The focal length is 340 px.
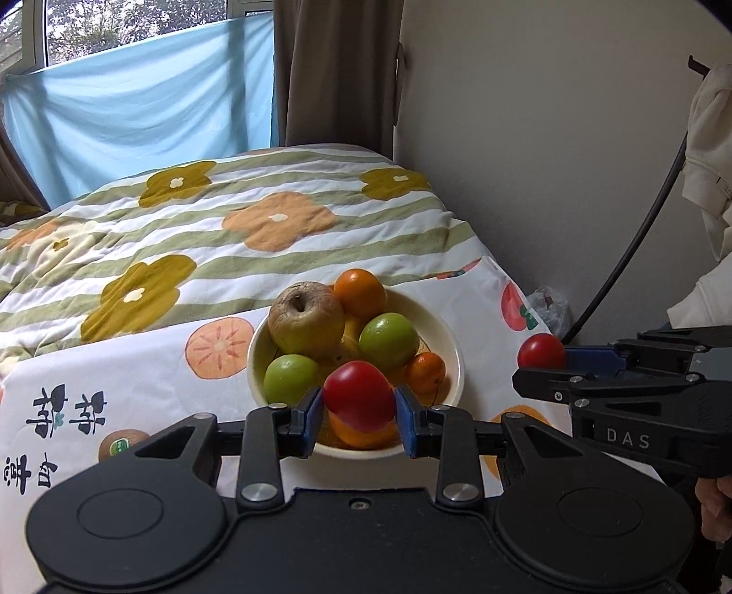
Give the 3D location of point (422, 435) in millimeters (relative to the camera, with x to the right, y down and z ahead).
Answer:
(20, 37, 102)

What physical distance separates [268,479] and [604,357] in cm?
19.3

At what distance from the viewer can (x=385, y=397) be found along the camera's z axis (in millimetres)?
144

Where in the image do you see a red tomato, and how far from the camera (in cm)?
(359,402), 14.1 cm

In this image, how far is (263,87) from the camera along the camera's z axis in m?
1.205

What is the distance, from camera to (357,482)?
0.259 metres

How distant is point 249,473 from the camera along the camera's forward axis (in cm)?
6.8

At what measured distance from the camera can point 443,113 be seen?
3.357 ft

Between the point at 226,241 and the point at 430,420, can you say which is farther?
the point at 226,241

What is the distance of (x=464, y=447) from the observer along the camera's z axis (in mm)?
80

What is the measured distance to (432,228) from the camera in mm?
815

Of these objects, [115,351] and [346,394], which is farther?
[115,351]

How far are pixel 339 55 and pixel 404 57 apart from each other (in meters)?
0.262

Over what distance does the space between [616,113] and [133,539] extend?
0.879 meters

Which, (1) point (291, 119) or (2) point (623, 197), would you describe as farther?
(1) point (291, 119)

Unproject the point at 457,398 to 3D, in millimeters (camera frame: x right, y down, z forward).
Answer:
(84, 70, 280)

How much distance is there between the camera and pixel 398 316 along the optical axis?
314mm

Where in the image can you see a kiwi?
(121, 446)

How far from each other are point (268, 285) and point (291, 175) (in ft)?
1.670
